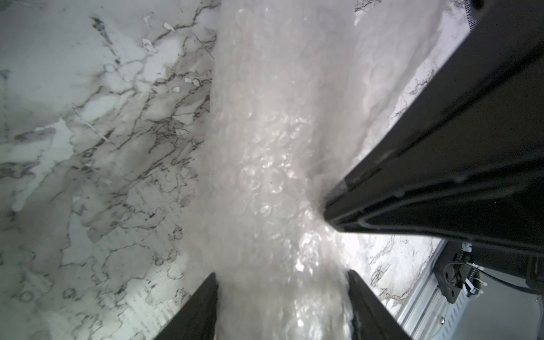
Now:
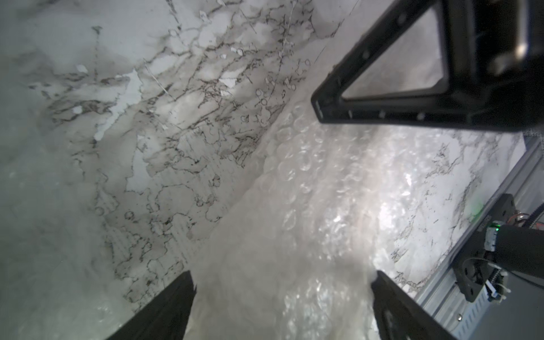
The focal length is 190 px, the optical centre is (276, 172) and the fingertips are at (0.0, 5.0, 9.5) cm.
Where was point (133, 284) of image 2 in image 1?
out of view
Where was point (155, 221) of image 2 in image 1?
[104, 294]
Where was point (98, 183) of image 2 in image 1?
[23, 263]
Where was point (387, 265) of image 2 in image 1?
[368, 280]
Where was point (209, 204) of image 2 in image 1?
[171, 260]
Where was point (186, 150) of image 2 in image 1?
[137, 204]
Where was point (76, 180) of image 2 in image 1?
out of view
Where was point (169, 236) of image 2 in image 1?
[123, 307]
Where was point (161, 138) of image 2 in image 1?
[104, 196]
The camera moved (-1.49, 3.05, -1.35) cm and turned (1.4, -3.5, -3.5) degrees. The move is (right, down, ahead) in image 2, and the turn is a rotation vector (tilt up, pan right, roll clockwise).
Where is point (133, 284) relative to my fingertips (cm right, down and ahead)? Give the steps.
In image 1: out of view, so can't triangulate
Depth ≈ 12.1 cm
Right of the camera ≈ -9.2 cm
Down from the camera ≈ 6.6 cm
From the fingertips = (right, down, depth) - fingertips = (-9.2, 6.6, 12.1) - (0.0, 5.0, 9.5) = (-9.2, 1.6, 2.6) cm
If I closed now, would that point be between the fingertips? no
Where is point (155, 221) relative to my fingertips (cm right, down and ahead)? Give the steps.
In image 1: (104, 294)
Lens distortion: small
Corrected for the turn = (104, 294) rotated by (-1.4, 3.5, 3.5) degrees = (115, 284)
Parallax in y = 284 - 221 = 63 px
Pixels from centre = 284 - 172 = 112 px
Depth = (focal length · move down - pixels from centre · move ahead) / parallax = (190 · 3.05 - 112 · (-1.35)) / 63 = (579.5 - (-151.2)) / 63 = 730.7 / 63 = 11.6 cm
Right of the camera ≈ -7.4 cm
Down from the camera ≈ 2.8 cm
From the fingertips = (right, down, depth) - fingertips = (-7.4, 2.8, 11.6) - (0.0, 5.0, 9.5) = (-7.4, -2.2, 2.1) cm
If I closed now, would that point be between the fingertips? no
